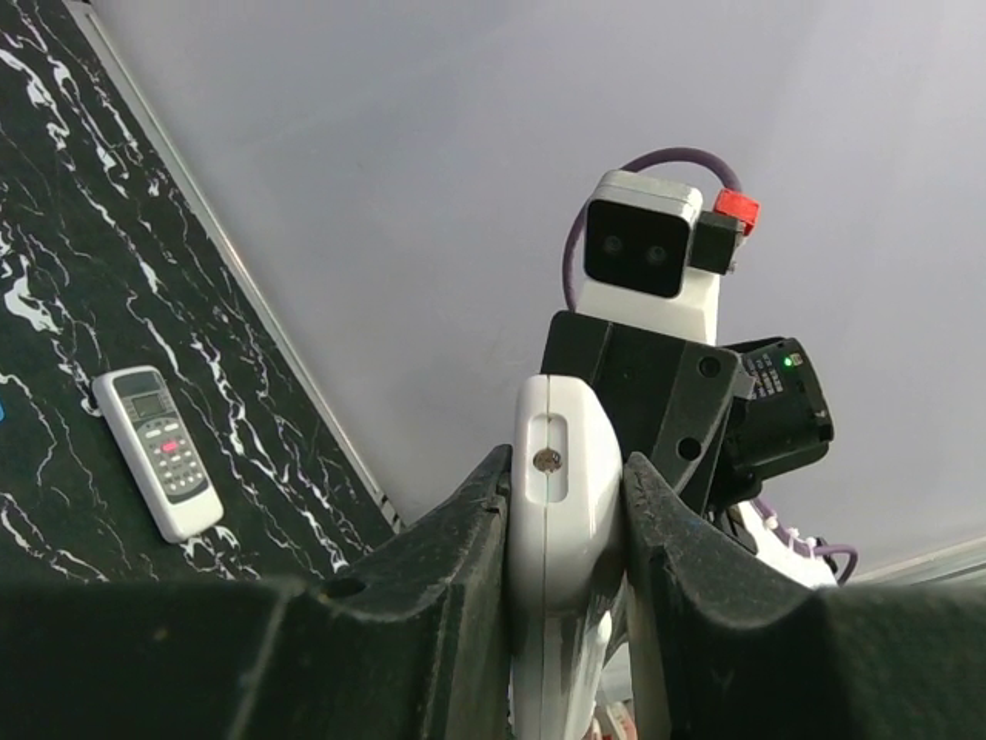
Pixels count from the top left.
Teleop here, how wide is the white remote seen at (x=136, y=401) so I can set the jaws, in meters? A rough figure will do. 0.05m
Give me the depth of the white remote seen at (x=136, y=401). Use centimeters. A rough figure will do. 49cm
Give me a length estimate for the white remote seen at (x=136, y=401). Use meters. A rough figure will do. 0.13m
